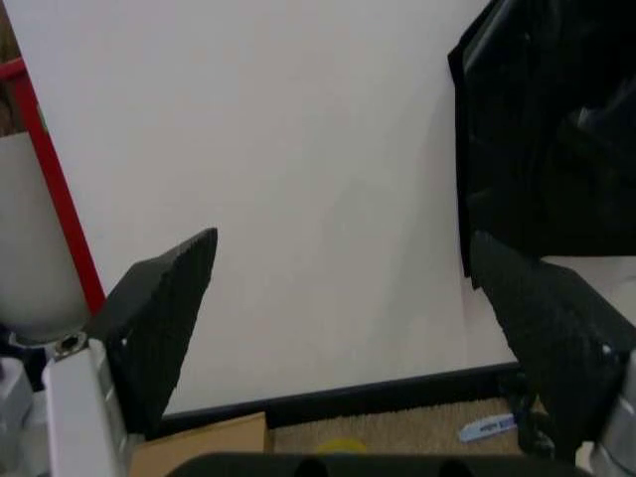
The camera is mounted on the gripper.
[request] In terms of distance from the camera, does the spot at pixel [46, 249] exceed the spot at pixel [113, 137]? True or false?
[reply] true
[request] i need the depth for the bag at [547, 129]
In cm, please. Round it.
[reply] 45 cm
[request] I'd like the distance from the camera to the spot at pixel [528, 181]. In cm, please. Round it.
[reply] 47 cm
[request] Is the spot at pixel [150, 64] farther from the camera than the spot at pixel [119, 233]? True or false?
[reply] false
[request] Estimate the true distance between the spot at pixel [113, 137] and the bag at [547, 129]. In cm, please. Round it.
[reply] 64 cm
[request] What distance is the spot at pixel [429, 114] from the camera at, in cm? Round it.
[reply] 47 cm
[request] depth from camera for the spot at pixel [287, 198]
In cm, please. Round it.
[reply] 51 cm
